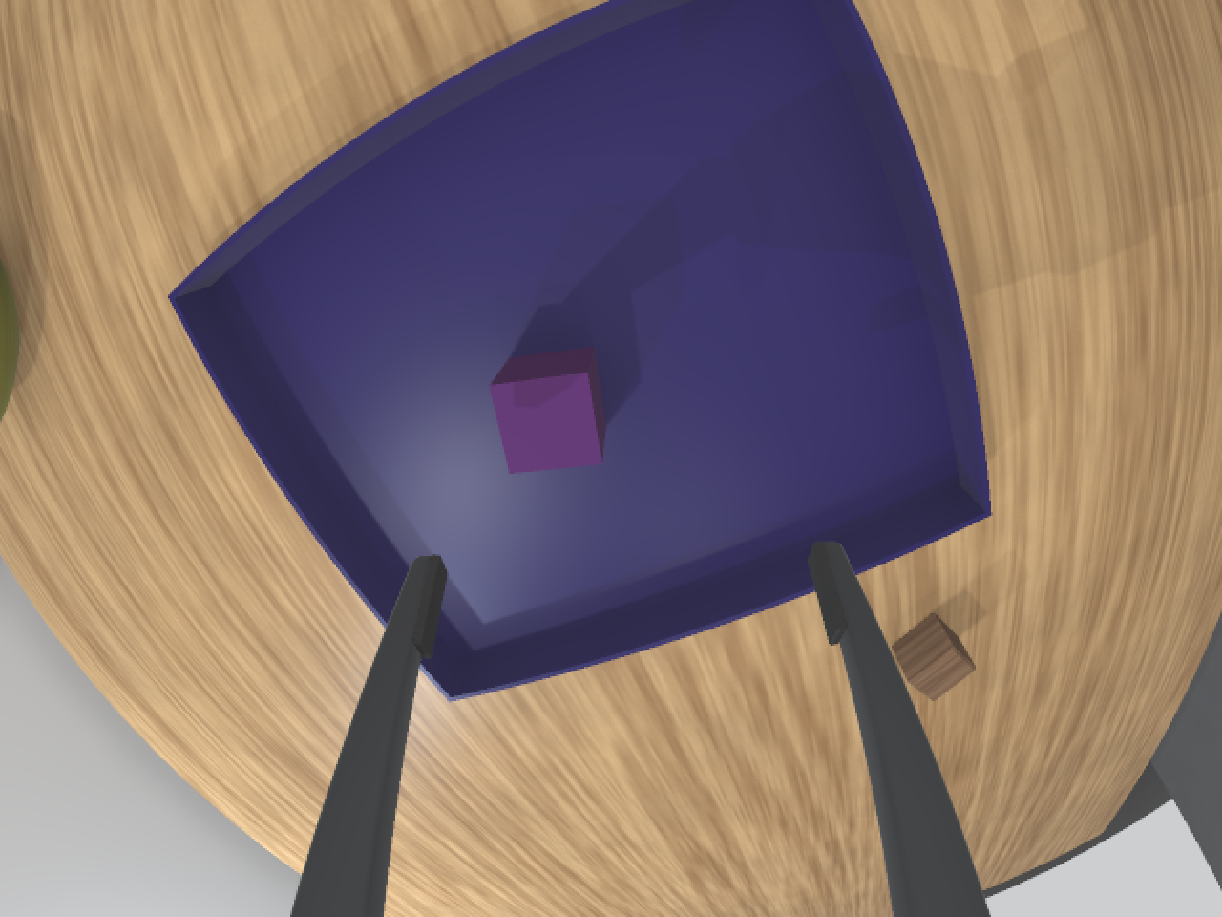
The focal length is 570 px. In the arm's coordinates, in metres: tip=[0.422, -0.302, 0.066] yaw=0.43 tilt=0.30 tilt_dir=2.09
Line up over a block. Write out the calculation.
Block: pixel (550, 411)
Where the gripper would land: (629, 435)
Error right in the picture ≈ -0.021 m
Error up in the picture ≈ 0.021 m
Picture right, in the arm's axes = (cos(yaw), sin(yaw)) = (cos(0.43), sin(0.43)) = (0.909, 0.417)
Picture up, in the arm's axes = (-sin(yaw), cos(yaw)) = (-0.417, 0.909)
Move = error right × picture right + error up × picture up = -0.021 × (0.909, 0.417) + 0.021 × (-0.417, 0.909) = (-0.028, 0.010) m
New position = tip + move = (0.422, -0.302) + (-0.028, 0.010) = (0.394, -0.292) m
Distance to move = √((-0.028)² + 0.010²) = 0.030 m
Lined up to begin with (within 0.02 m)? 0.030 ≥ 0.02, so no
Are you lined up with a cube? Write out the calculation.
Cube: pixel (932, 658)
Where the gripper would land: (629, 435)
Error right in the picture ≈ 0.133 m
Error up in the picture ≈ -0.102 m
Picture right, in the arm's axes = (cos(yaw), sin(yaw)) = (cos(0.43), sin(0.43)) = (0.909, 0.417)
Picture up, in the arm's axes = (-sin(yaw), cos(yaw)) = (-0.417, 0.909)
Move = error right × picture right + error up × picture up = 0.133 × (0.909, 0.417) + (-0.102) × (-0.417, 0.909) = (0.163, -0.037) m
New position = tip + move = (0.422, -0.302) + (0.163, -0.037) = (0.585, -0.339) m
Distance to move = √(0.163² + (-0.037)²) = 0.167 m
Lined up (within 0.02 m)? 0.167 ≥ 0.02, so no
